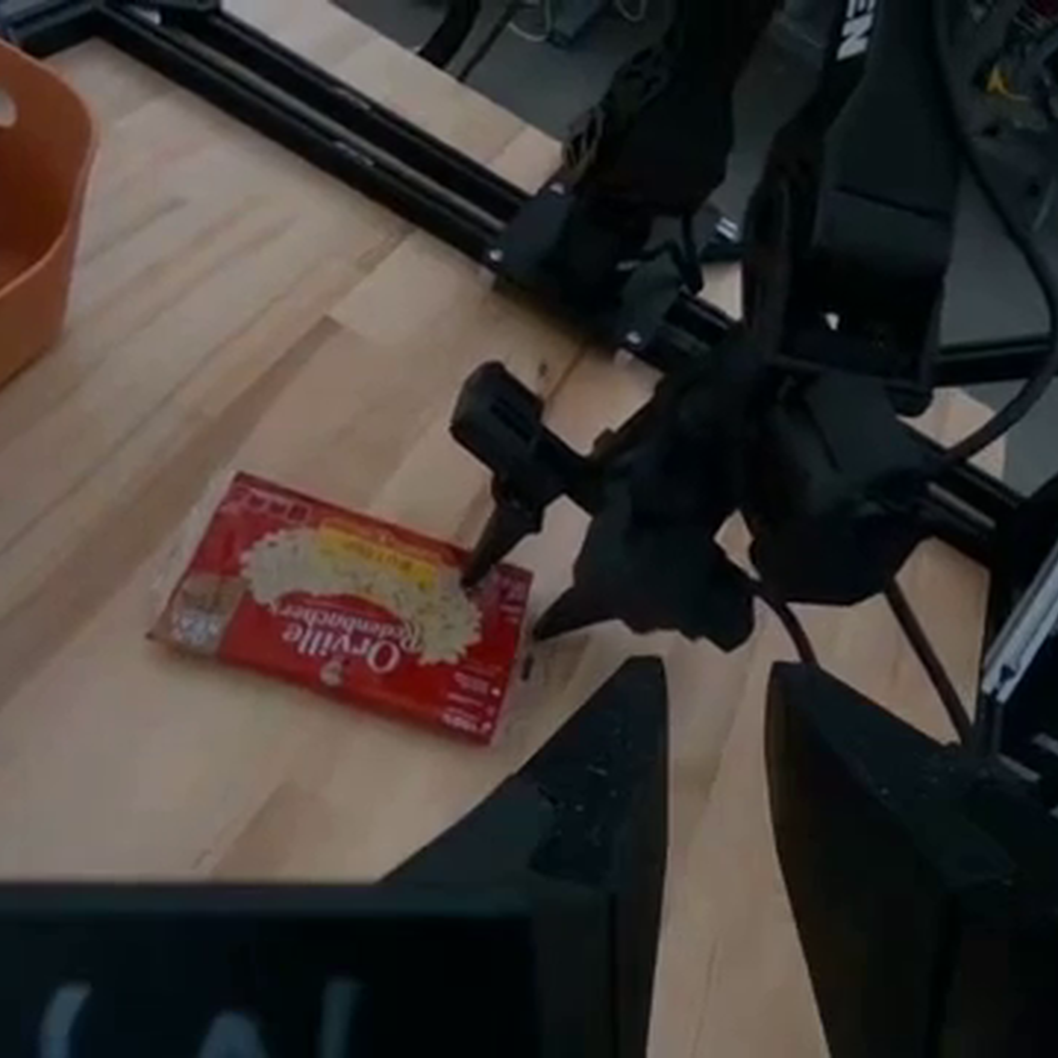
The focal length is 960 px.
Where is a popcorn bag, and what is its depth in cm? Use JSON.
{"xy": [321, 601], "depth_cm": 46.5}
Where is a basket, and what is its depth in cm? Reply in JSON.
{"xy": [7, 177], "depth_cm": 46.4}
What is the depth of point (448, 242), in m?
0.66
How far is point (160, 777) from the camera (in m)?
0.40
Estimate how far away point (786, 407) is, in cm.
37.6
